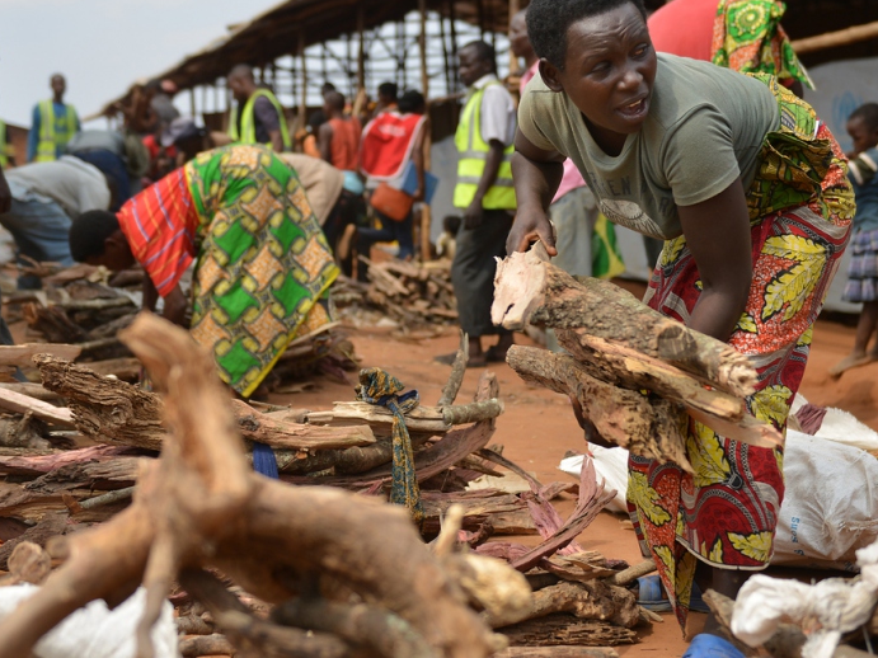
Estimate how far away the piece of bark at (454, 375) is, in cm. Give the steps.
Edges: (467, 335), (443, 406)
Real size ≈ 26.0 cm
Apparent size = √((467 − 443)² + (406 − 335)²) = 75 px
Focal length ≈ 940 px
Distance from the camera = focal length × real size ÷ apparent size = 940 × 26.0 ÷ 75 = 325.9 cm
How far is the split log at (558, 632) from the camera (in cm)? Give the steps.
Edges: (496, 629), (633, 630)
Real size ≈ 36.0 cm
Apparent size = √((633 − 496)² + (630 − 629)²) = 137 px
Distance from the camera = focal length × real size ÷ apparent size = 940 × 36.0 ÷ 137 = 247.0 cm
